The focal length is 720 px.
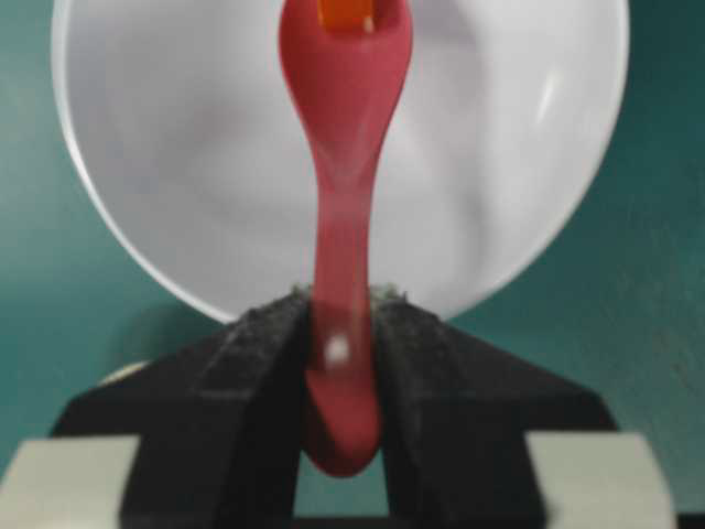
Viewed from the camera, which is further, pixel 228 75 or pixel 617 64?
pixel 228 75

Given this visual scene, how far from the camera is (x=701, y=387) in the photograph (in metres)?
0.241

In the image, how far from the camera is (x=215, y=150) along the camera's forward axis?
0.241 meters

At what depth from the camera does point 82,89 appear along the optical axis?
211 mm

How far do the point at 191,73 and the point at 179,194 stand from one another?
4.2 centimetres

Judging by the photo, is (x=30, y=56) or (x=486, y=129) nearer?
(x=486, y=129)

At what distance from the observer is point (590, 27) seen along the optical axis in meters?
0.185

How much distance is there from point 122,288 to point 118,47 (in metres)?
0.101

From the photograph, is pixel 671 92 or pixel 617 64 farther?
pixel 671 92

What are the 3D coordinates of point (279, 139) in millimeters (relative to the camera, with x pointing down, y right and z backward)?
(-47, -24, -250)

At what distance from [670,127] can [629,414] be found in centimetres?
9.8

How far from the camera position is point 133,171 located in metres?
0.220

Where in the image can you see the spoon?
[344,187]

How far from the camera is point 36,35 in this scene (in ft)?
0.935

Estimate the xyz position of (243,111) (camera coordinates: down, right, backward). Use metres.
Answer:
(-0.056, -0.036, -0.247)

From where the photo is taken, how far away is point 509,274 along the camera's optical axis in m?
0.183

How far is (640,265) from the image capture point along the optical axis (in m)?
0.243

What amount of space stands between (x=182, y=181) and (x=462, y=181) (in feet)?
0.295
